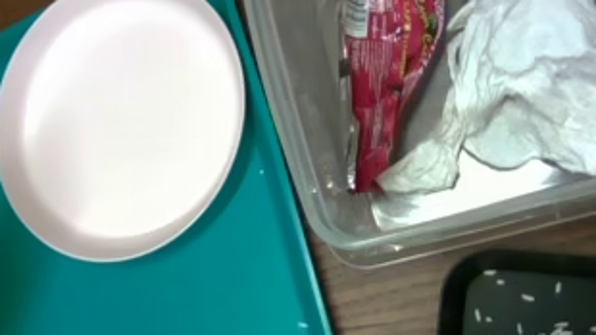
Starting at the red wrapper and applying the offset to the white tissue twice, on which side of the white tissue do you land, left or right?
A) right
B) left
Answer:
A
To reach the round pale plate at 122,114 from the image centre, should the gripper move away from or towards the image's right edge?
A) away from
B) towards
Answer:
A
In a mirror-image copy of the picture, is the white tissue farther right than the red wrapper?
A) yes
B) no
Answer:
B
